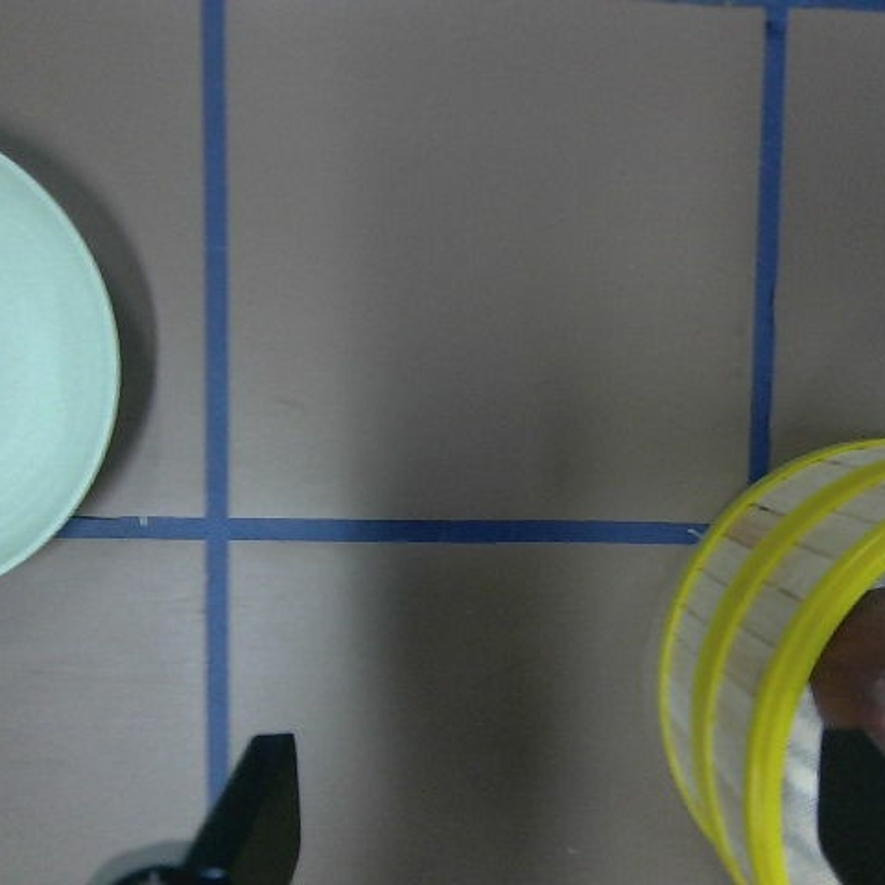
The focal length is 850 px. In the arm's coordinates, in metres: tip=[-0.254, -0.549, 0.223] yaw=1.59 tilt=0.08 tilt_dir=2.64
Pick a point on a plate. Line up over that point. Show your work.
Plate: pixel (4, 330)
Where the gripper would land: (495, 553)
Gap right in the picture ≈ -0.210 m
Gap up in the picture ≈ 0.102 m
Picture right, in the arm's axes = (cos(yaw), sin(yaw)) = (cos(1.59), sin(1.59)) = (-0.019, 1.000)
Picture up, in the arm's axes = (-sin(yaw), cos(yaw)) = (-1.000, -0.019)
Move = gap right * picture right + gap up * picture up = -0.210 * (-0.019, 1.000) + 0.102 * (-1.000, -0.019) = (-0.098, -0.212) m
Target = tip + move = (-0.254, -0.549) + (-0.098, -0.212) = (-0.352, -0.761) m
Distance to move = sqrt((-0.098)^2 + (-0.212)^2) = 0.234 m
Lined up before moving (within 0.02 m)? 0.234 >= 0.02, so no
